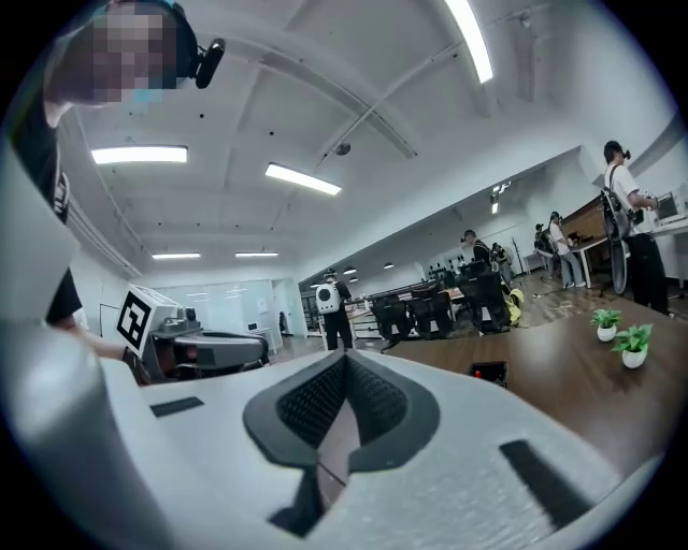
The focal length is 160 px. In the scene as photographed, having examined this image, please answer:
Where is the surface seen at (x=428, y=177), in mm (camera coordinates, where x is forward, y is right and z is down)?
(2597, 1545, -1720)

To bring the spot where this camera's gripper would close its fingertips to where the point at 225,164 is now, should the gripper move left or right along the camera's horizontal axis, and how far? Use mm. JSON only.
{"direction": "left", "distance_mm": 2135}

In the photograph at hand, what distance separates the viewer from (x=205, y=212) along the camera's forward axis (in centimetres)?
312.7

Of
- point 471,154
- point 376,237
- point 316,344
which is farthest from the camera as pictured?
point 316,344

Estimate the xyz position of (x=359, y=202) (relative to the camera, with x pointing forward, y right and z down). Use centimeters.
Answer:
(380.3, 34.7, -165.8)

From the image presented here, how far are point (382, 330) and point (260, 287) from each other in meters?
4.50

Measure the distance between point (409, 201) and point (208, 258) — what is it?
19.838 feet

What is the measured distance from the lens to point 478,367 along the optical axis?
0.28 metres

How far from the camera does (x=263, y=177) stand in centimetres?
281.9

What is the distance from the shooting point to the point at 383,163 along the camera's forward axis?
9.925 ft

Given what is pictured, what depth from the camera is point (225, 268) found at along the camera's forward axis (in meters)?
4.70

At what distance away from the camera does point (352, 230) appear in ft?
13.36

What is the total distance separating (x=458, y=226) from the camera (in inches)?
170.50

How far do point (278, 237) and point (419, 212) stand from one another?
451.4cm

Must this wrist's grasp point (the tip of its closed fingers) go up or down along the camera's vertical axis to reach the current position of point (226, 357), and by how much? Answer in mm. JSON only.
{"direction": "down", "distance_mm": 40}

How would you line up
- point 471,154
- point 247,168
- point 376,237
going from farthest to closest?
1. point 376,237
2. point 247,168
3. point 471,154

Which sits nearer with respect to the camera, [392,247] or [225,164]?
[225,164]

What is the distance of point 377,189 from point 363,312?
2.71 metres

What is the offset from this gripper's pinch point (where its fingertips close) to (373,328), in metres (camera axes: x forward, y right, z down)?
(4.006, 0.750, 1.488)

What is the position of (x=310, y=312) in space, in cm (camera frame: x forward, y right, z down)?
(571.6, -128.1, 153.3)

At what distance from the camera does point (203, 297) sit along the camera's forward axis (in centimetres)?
410.6

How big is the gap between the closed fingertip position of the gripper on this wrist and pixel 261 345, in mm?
110

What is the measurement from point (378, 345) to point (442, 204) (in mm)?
2945

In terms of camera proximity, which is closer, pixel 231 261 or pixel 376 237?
pixel 376 237

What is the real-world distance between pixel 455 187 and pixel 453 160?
1.680 feet

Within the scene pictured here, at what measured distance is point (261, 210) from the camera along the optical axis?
3.79 m
